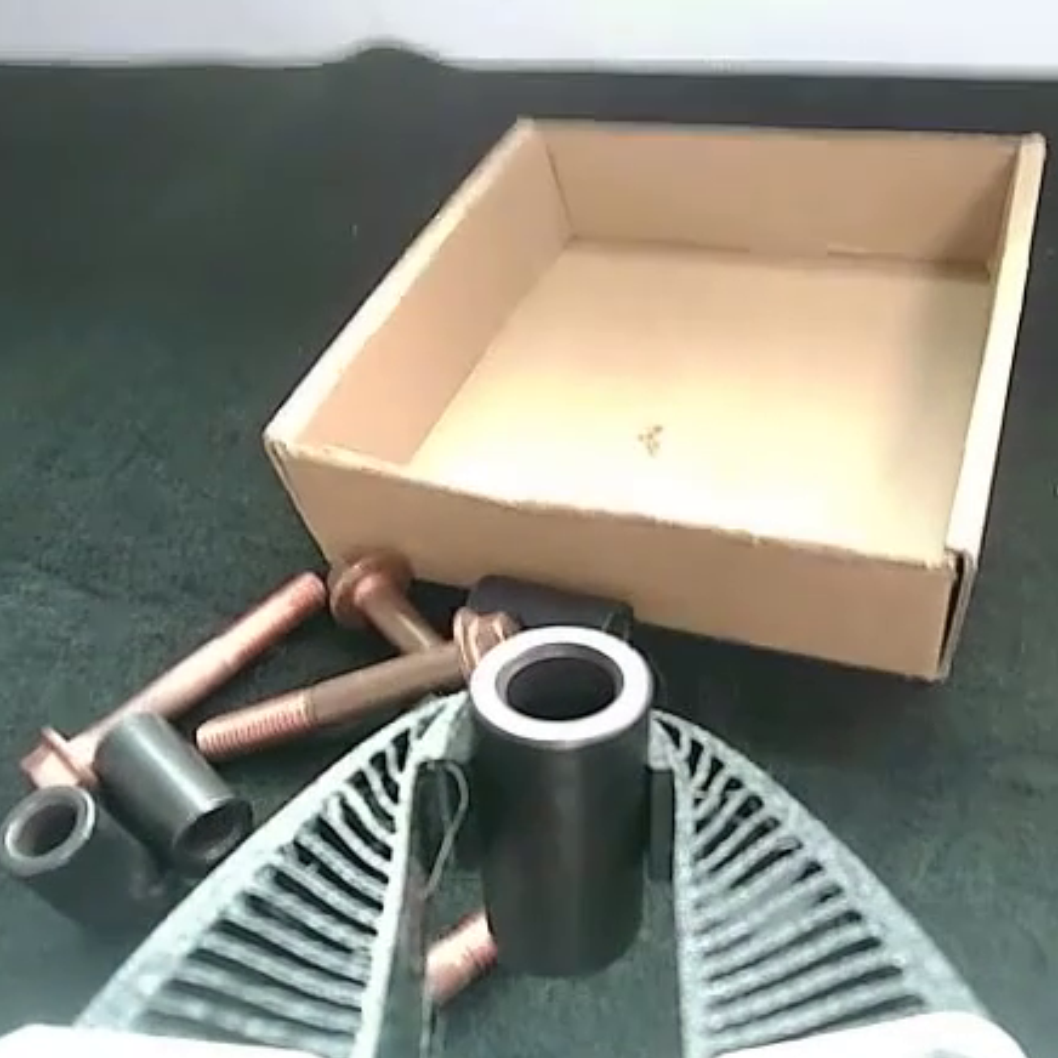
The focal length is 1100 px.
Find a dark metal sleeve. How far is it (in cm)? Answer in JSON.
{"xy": [559, 809], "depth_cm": 11.4}
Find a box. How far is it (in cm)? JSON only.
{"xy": [717, 353], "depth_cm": 32.2}
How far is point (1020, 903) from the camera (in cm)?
20.6
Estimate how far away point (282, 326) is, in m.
0.39
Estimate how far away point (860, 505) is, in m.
0.27
